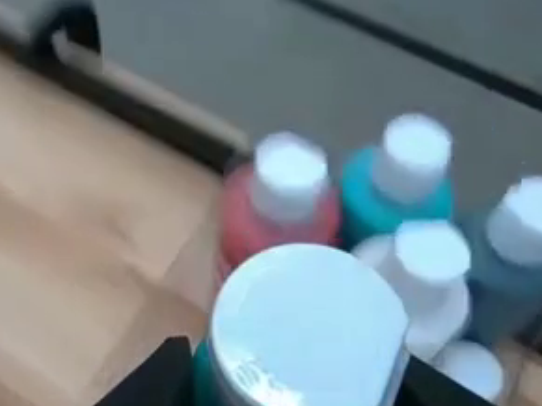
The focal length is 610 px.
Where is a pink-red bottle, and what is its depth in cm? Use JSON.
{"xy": [280, 207], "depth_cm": 23.1}
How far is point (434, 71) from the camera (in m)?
1.897
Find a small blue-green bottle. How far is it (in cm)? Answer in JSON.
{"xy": [395, 185], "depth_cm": 24.2}
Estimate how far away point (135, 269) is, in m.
0.391
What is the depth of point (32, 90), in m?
0.469
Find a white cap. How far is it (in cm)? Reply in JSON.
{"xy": [535, 220], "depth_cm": 22.6}
